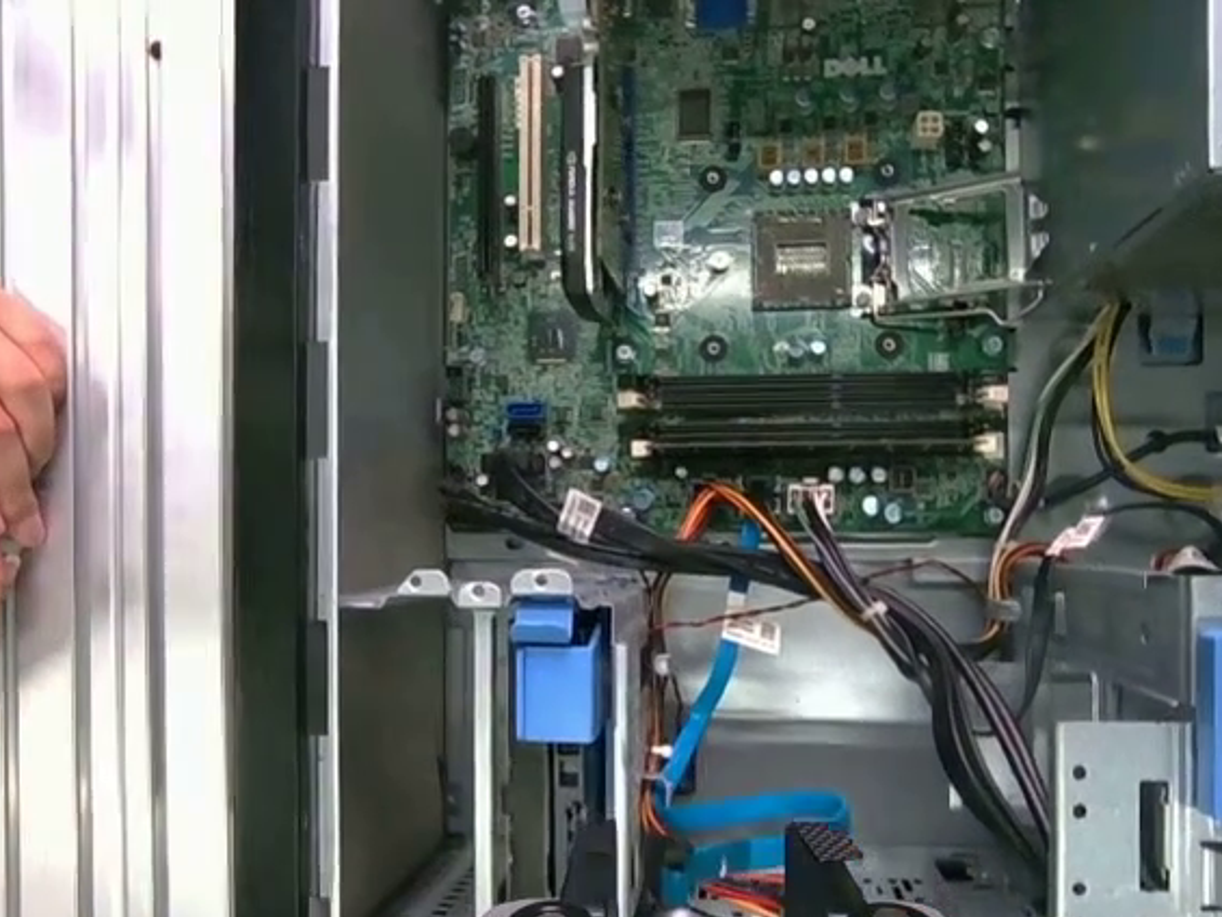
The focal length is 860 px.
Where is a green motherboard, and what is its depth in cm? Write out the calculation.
Location: (729, 269)
Endpoints: (450, 268), (1008, 268)
Size in the image = 1008 - 450 = 558 px
True size ≈ 24.3 cm
Distance from the camera = focal length * true size / size in the image = 860 * 24.3 / 558 = 37.5 cm
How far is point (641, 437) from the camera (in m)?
0.365
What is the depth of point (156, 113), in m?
0.428
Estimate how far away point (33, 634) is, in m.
0.428
